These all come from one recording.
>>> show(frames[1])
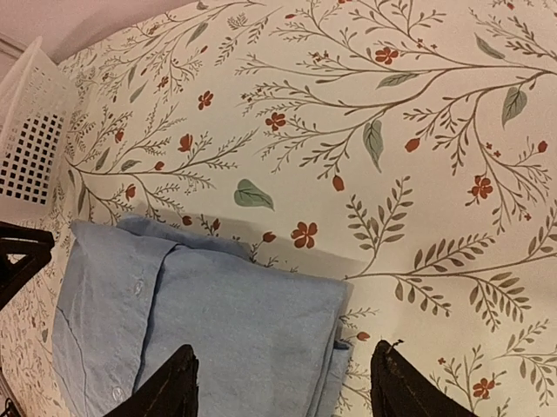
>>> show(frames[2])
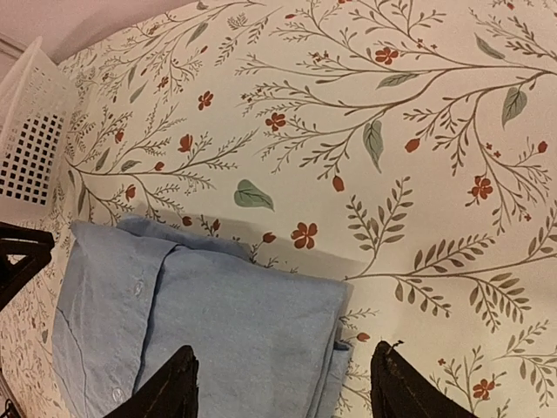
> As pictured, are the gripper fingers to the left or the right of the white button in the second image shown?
Right
